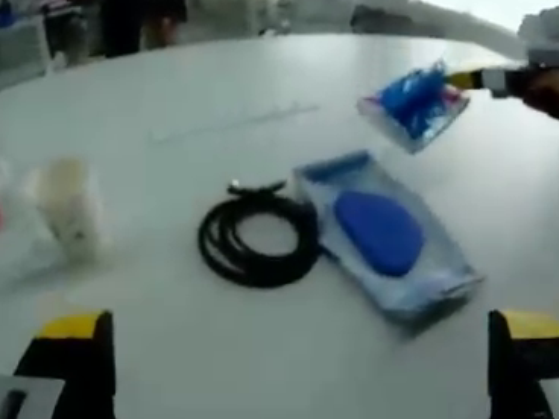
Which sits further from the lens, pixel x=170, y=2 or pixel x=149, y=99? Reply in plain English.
For pixel x=149, y=99 versus pixel x=170, y=2, the deeper object is pixel x=170, y=2.
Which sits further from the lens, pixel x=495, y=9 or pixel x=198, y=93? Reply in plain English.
For pixel x=198, y=93 versus pixel x=495, y=9, the deeper object is pixel x=495, y=9.
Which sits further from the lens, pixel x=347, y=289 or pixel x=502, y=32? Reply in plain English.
For pixel x=502, y=32 versus pixel x=347, y=289, the deeper object is pixel x=502, y=32.
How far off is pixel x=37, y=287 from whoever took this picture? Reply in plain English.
The image puts pixel x=37, y=287 at a depth of 23.2 cm.
